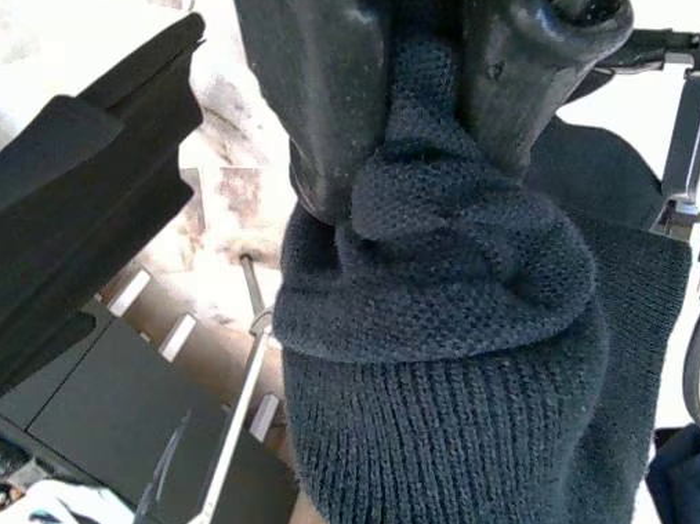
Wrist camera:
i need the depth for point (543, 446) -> Maybe 6.9 cm.
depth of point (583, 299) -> Its depth is about 6.8 cm.
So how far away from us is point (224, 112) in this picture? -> 112.7 cm, roughly.
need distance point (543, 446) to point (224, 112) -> Close to 114.1 cm.
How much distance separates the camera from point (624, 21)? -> The depth is 6.0 cm.
